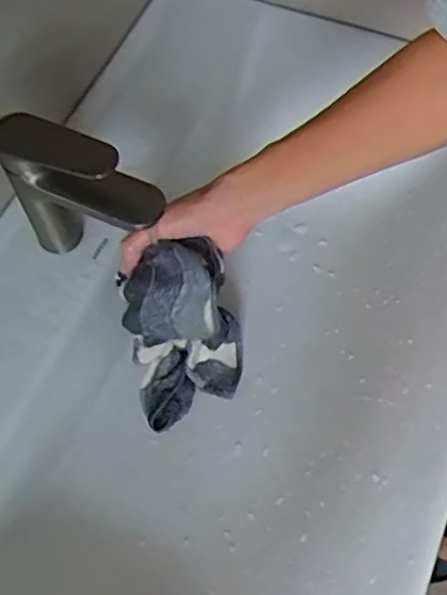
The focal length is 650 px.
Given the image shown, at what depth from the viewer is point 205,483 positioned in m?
0.68

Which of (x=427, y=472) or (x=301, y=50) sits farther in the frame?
(x=301, y=50)

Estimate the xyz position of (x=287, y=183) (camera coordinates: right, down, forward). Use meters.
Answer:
(0.055, -0.098, 0.563)

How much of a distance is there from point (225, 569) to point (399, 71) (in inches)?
18.24

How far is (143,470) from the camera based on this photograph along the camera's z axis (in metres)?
0.69

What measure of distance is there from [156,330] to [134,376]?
0.12m

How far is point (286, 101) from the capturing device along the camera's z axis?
83.1cm

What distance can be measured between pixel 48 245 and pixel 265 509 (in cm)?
33.9

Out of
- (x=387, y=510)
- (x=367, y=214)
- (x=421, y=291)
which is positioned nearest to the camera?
(x=387, y=510)

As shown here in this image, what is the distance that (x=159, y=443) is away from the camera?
2.317ft

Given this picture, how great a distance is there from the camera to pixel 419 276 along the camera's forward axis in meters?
0.69

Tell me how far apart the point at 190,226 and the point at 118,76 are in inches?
10.42

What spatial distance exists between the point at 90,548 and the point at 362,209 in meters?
0.48

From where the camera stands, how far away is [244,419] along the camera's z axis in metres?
0.71

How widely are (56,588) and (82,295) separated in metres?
0.27

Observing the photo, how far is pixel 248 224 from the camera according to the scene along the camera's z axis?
0.62 meters

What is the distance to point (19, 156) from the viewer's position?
52.7 centimetres

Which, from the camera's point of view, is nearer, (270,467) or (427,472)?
(427,472)

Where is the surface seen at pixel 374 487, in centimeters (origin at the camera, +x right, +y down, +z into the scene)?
(13.3, 16.7, 56.8)

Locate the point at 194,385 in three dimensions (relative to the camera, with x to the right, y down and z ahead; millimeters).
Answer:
(-31, 96, 717)

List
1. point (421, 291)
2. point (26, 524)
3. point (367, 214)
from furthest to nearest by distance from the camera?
point (367, 214) > point (421, 291) > point (26, 524)

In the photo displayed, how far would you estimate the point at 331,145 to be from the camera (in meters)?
0.53
